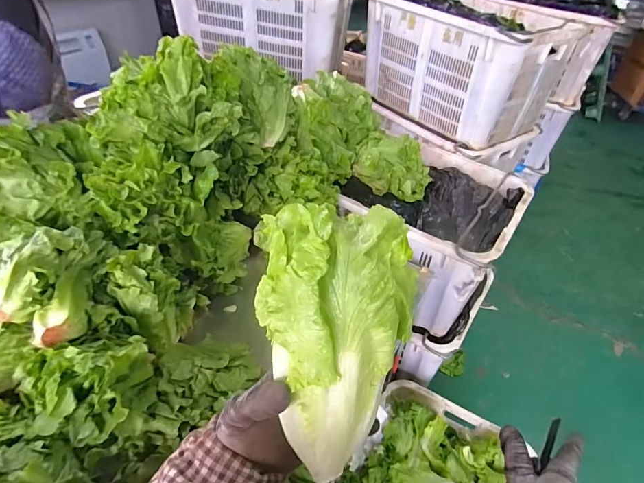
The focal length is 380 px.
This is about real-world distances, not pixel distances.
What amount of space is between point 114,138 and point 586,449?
6.546 feet

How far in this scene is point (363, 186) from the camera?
3.559 ft

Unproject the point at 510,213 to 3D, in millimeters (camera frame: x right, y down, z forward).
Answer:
(522, -77, 1014)

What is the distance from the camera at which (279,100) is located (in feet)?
2.989

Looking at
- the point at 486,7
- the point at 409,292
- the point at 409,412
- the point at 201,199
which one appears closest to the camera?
the point at 409,292

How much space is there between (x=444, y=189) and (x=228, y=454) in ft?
3.191

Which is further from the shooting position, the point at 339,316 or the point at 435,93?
the point at 435,93

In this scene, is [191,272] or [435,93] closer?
[191,272]

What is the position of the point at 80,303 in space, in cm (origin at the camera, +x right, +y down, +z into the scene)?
(-35.9, 9.6, 60.8)

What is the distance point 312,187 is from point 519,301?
1693 millimetres

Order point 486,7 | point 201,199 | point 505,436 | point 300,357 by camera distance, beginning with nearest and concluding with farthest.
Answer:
1. point 300,357
2. point 505,436
3. point 201,199
4. point 486,7

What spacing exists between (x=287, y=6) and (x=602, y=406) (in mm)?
2102

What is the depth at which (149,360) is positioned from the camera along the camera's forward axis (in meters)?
0.629

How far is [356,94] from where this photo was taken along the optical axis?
1.149 metres

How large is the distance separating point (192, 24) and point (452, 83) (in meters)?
1.103

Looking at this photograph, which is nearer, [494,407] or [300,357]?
[300,357]

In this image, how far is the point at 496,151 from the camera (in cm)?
133.6

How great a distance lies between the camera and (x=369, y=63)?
156.3 centimetres

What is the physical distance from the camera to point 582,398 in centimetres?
155.5

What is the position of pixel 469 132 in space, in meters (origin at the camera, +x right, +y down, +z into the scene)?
(0.504, -0.368, 1.279)

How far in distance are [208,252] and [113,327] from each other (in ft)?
0.733

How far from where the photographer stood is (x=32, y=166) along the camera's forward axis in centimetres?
70.7

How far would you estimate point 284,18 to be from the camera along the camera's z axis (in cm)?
155.5
